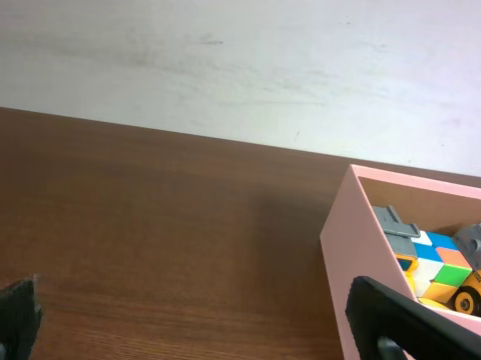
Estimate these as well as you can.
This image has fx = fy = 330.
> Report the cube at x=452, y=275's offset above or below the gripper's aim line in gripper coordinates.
You'd move 143 mm down.
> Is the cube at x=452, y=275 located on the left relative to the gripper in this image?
Nope.
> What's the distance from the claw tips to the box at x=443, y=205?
Close to 365 mm.
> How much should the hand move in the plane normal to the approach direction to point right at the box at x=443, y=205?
It's 265 mm right and 103 mm down.
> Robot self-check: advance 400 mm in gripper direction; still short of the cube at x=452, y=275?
Nope.
